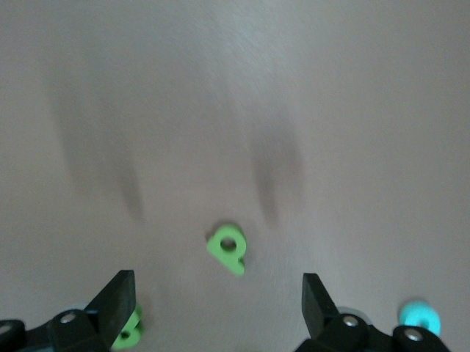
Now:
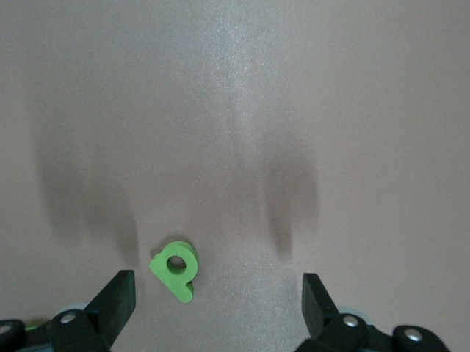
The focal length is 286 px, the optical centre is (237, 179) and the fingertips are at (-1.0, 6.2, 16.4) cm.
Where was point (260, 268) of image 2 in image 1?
[299, 241]
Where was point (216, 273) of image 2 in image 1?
[262, 247]
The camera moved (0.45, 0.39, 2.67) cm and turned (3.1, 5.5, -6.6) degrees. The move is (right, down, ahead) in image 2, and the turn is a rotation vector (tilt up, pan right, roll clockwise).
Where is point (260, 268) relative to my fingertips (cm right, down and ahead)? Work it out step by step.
Same point in image 1: (299, 241)
Lens distortion: small
Corrected for the turn = (299, 241) rotated by (-3.1, -5.5, 6.6) degrees = (263, 262)
Shift in y = 262 - 268 = -6 px, too small to triangulate
Estimated depth ≈ 17.1 cm
Right of the camera = (x - centre x) · depth / focal length = (260 - 237) · 17.1 / 286 = 1.4 cm
Down from the camera = (y - centre y) · depth / focal length = (268 - 179) · 17.1 / 286 = 5.3 cm
From the fingertips = (right, down, depth) - fingertips = (1.4, 5.3, 17.1) - (-1.0, 6.2, 16.4) = (2.4, -0.9, 0.7) cm
Between the fingers? maybe
